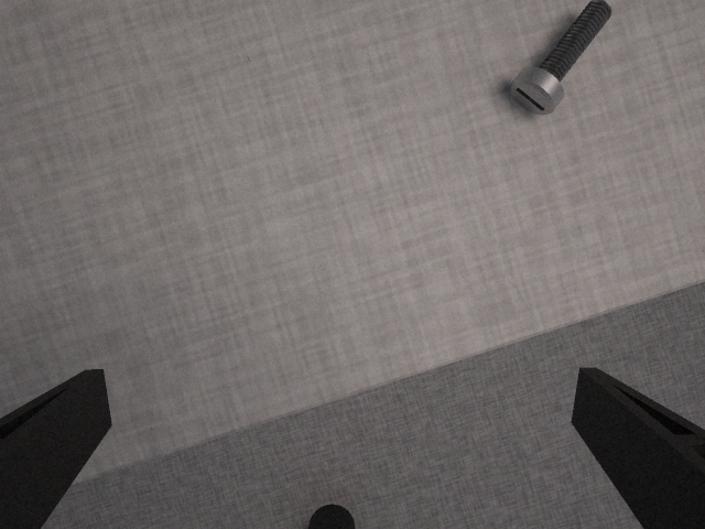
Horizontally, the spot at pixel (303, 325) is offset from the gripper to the left.
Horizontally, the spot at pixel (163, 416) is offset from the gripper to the left.
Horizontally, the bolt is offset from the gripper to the right.
